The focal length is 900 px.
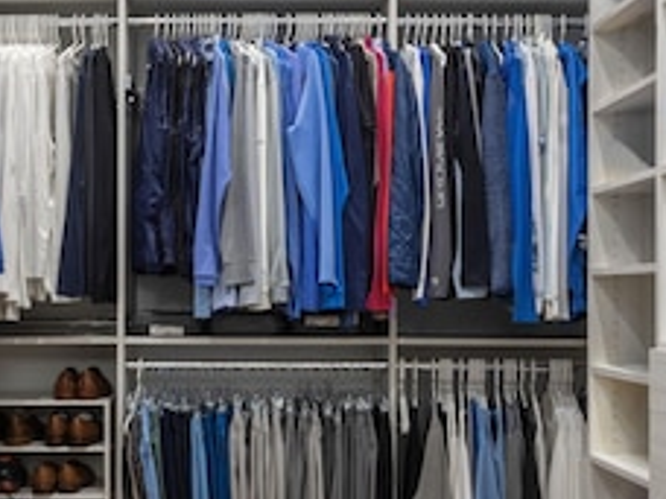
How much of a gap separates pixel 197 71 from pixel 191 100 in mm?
85

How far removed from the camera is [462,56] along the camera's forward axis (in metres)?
2.59

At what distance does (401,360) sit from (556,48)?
0.99 metres

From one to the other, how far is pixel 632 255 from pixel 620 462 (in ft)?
1.80

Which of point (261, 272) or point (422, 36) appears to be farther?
point (422, 36)

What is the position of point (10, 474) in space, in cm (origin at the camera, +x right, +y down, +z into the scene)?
(-94, 66, 251)

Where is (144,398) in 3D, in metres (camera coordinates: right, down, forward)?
(-0.56, 0.44, 2.60)

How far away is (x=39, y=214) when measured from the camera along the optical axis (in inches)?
94.7

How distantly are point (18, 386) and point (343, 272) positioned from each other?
1.20m

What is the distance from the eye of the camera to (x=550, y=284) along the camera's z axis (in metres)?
2.49

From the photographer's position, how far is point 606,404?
244cm

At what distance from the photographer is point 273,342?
2.76m

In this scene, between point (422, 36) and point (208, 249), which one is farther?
point (422, 36)

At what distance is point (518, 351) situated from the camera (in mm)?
2840

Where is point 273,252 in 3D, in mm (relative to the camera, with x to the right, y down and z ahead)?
(-171, 10, 2453)

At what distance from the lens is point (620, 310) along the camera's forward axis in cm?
248

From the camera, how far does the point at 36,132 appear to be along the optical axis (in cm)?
244

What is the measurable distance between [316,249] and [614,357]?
0.83m

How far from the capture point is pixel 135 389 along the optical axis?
2652mm

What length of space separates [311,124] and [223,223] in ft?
1.18
